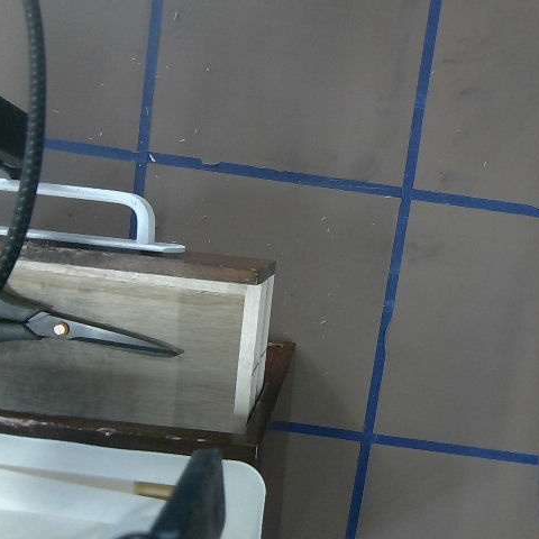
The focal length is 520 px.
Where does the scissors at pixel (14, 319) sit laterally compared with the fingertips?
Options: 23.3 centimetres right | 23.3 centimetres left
23.3 centimetres left

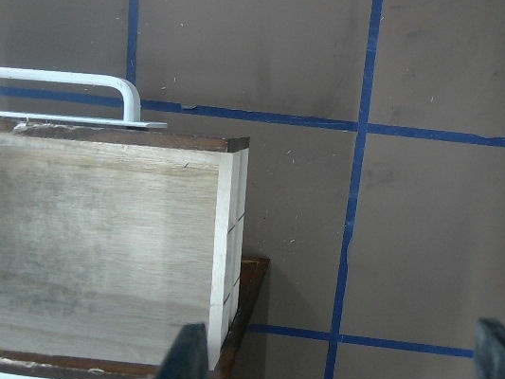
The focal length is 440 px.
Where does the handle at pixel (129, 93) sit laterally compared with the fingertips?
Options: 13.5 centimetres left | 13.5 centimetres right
13.5 centimetres left

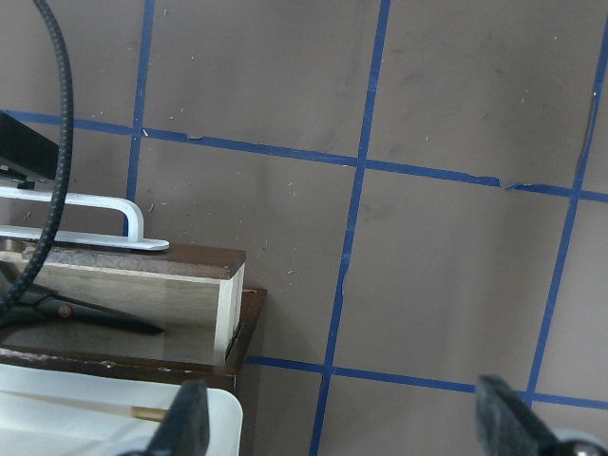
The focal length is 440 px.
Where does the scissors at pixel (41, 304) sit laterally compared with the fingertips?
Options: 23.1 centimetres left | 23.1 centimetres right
23.1 centimetres left

